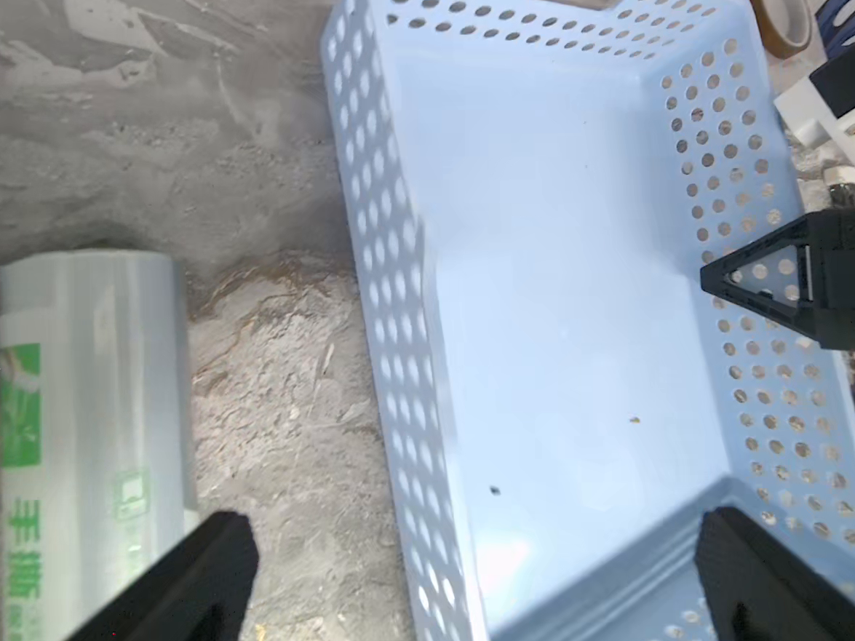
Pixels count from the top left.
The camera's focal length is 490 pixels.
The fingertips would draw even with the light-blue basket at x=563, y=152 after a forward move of 236 mm.
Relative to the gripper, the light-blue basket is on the right.
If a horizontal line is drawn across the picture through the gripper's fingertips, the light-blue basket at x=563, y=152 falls above it.
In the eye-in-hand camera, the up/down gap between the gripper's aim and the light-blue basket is 12 mm up.
